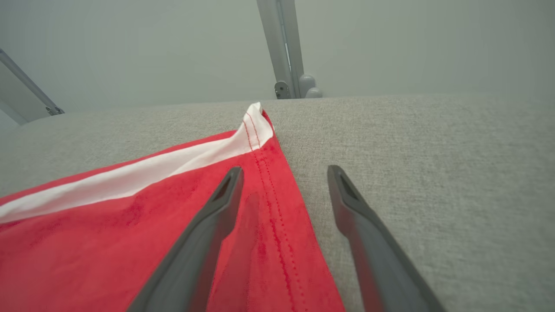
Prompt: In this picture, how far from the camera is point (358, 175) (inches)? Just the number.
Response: 5.0

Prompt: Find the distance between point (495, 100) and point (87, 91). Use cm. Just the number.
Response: 101.7

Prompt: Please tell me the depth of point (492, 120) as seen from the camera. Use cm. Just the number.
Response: 14.2

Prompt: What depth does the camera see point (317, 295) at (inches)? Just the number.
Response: 3.2

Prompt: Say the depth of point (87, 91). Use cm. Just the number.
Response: 72.4

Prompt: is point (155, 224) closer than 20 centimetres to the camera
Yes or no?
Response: Yes

